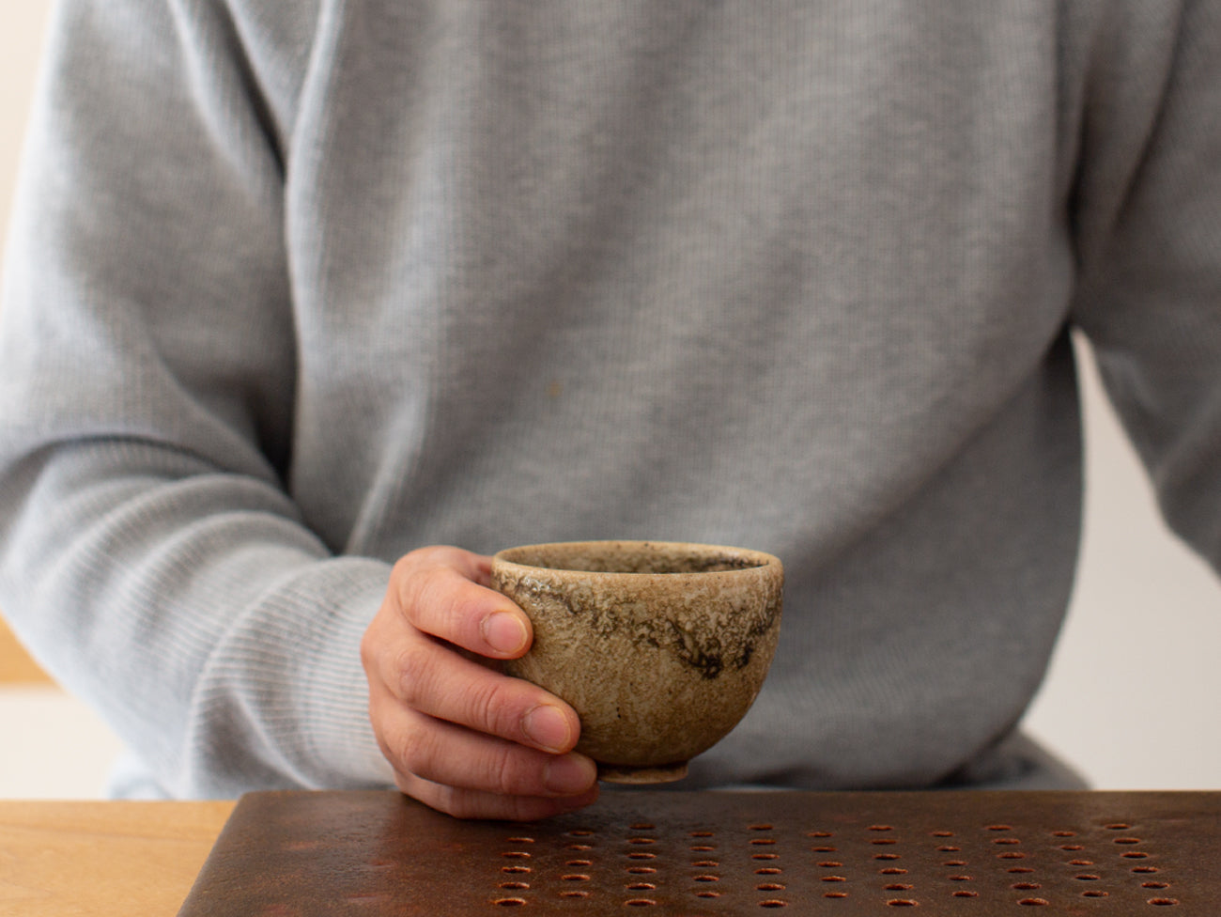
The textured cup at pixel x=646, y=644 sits 0.429 metres from the camera.
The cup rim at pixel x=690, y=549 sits 0.490 metres from the camera.
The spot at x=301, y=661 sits 0.570 metres from the camera.
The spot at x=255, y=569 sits 0.600 metres from the camera.
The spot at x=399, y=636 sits 0.478 metres from the camera.
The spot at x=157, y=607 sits 0.599 metres from the camera.
